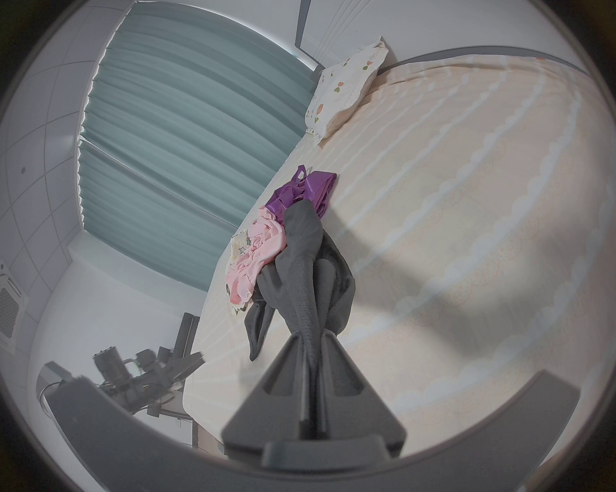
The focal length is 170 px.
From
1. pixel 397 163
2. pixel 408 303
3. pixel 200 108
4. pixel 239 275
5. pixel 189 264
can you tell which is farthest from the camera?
pixel 189 264

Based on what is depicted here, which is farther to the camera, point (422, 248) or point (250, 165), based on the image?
point (250, 165)

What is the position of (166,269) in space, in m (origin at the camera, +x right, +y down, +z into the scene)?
(-2.313, 0.377, 2.201)

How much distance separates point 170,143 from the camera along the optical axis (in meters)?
1.140

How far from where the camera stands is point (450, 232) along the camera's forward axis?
0.424 feet

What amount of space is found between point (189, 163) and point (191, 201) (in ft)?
1.398

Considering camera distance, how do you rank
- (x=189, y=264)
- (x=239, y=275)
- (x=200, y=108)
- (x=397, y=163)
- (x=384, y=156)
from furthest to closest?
(x=189, y=264), (x=200, y=108), (x=239, y=275), (x=384, y=156), (x=397, y=163)

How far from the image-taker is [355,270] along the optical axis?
8.25 inches

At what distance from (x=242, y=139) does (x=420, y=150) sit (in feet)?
5.091

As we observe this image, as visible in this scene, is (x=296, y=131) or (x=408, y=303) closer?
(x=408, y=303)

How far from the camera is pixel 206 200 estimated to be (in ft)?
5.269

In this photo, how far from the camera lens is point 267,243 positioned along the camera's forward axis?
366 millimetres

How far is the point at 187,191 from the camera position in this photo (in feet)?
4.894

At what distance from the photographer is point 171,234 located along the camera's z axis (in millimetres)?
1811

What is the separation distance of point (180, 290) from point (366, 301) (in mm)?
3155

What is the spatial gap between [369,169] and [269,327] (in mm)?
357

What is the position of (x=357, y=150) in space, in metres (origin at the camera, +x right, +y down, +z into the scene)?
(0.115, -0.222, 0.344)

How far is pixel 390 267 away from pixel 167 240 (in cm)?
261.8

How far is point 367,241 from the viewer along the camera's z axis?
0.214 metres

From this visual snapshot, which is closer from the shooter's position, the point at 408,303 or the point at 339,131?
the point at 408,303

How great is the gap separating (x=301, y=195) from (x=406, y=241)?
0.894 ft

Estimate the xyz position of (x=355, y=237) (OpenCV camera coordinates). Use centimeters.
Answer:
(7.0, -1.3, 23.5)

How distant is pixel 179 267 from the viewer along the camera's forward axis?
221.3cm
